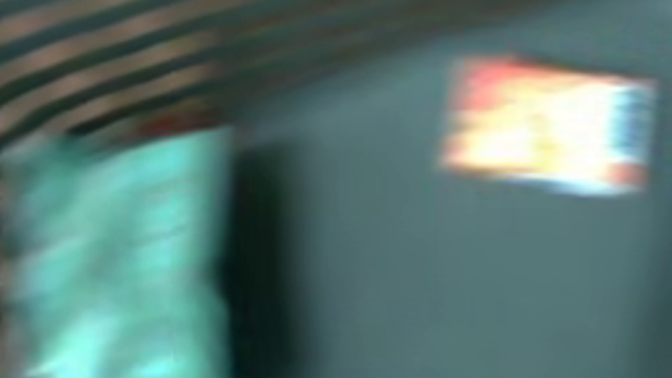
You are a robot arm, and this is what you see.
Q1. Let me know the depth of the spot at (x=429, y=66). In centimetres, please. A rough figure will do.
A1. around 40 cm

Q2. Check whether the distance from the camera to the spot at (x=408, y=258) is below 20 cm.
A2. no

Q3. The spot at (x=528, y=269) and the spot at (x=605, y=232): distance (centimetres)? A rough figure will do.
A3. around 4 cm

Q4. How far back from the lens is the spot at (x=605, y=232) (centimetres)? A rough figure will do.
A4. around 37 cm

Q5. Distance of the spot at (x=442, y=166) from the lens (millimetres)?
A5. around 391 mm

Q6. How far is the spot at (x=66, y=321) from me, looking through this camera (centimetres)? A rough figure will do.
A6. around 35 cm

